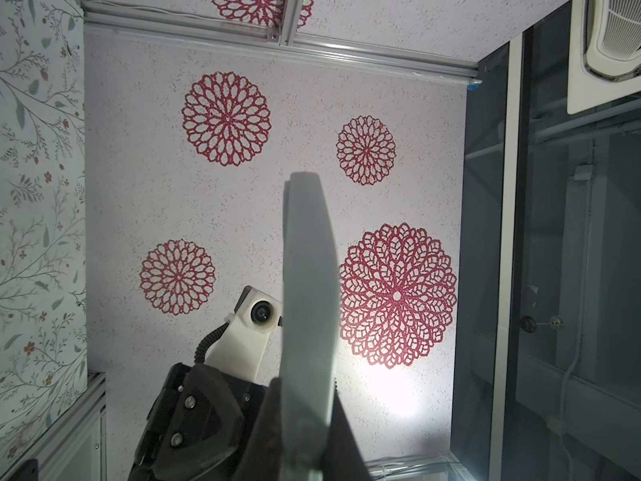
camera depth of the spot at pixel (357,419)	77.0 centimeters
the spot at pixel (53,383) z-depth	42.7 centimeters
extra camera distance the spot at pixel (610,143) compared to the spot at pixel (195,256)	116.0 centimeters
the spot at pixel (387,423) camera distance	79.5 centimeters
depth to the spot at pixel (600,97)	149.7 centimeters
